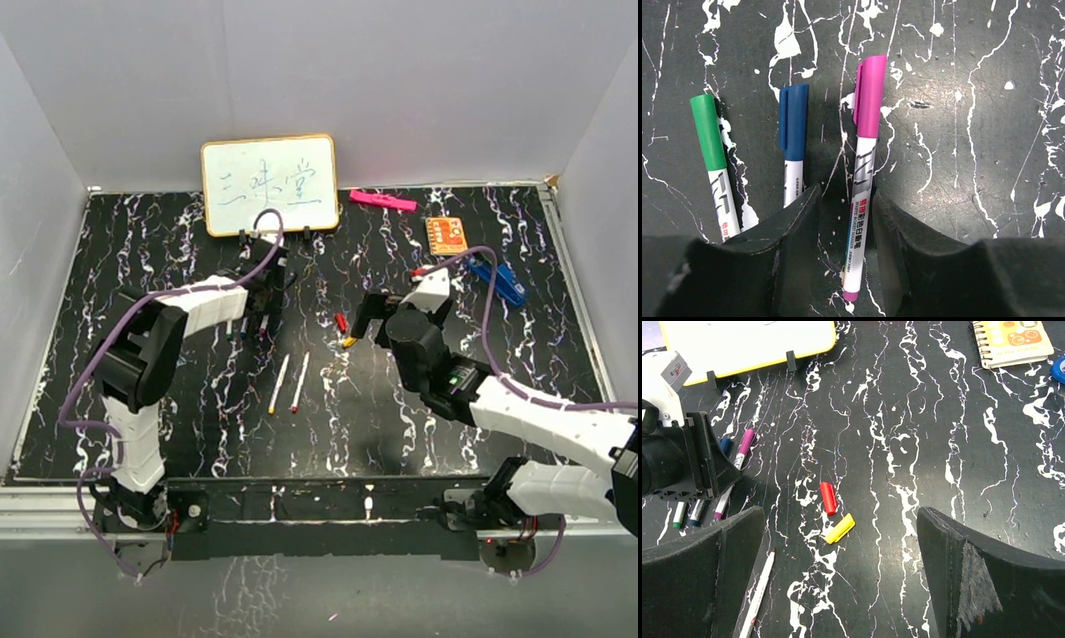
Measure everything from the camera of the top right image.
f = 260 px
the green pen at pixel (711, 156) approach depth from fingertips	1.2 centimetres
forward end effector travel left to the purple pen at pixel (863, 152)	1.1 centimetres
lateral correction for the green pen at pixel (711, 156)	left
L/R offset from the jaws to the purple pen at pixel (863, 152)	1.0 centimetres to the right
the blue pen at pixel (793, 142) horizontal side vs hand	left
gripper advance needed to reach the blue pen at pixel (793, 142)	1.4 centimetres
